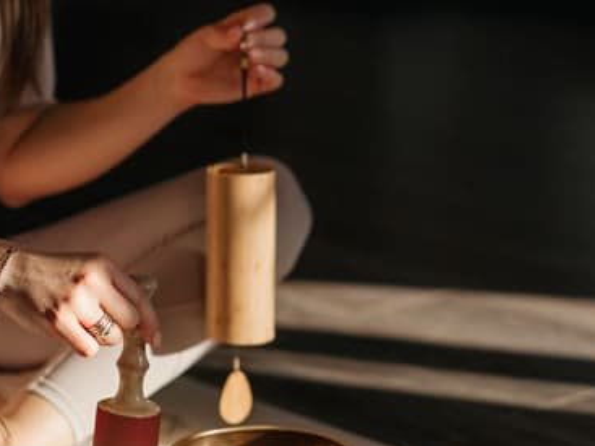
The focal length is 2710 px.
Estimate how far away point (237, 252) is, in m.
2.401
